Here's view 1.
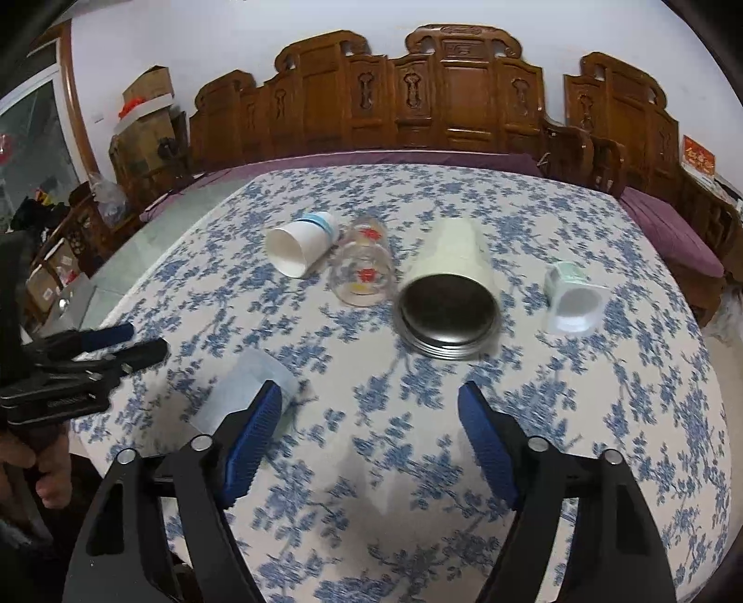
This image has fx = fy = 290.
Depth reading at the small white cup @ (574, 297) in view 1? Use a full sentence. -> From where the picture was taken, the small white cup @ (574, 297) in view 1 is about 22.1 centimetres away.
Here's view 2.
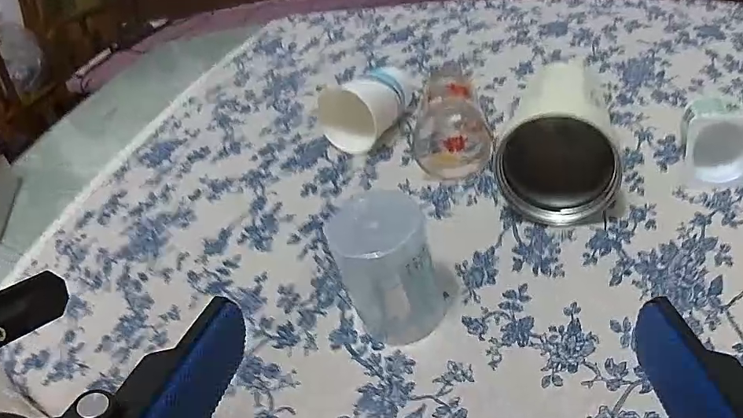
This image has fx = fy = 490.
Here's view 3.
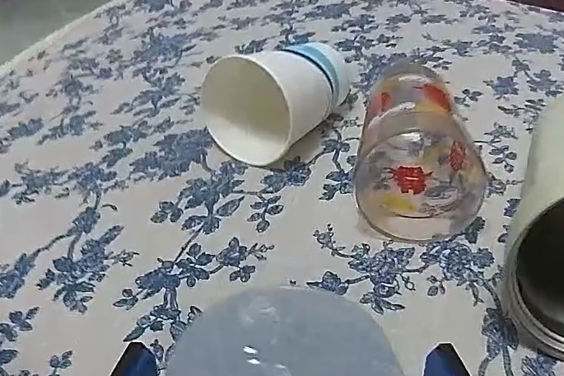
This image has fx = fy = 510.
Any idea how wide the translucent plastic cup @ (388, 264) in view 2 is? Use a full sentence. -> Edge to edge, the translucent plastic cup @ (388, 264) in view 2 spans 5.3 centimetres.
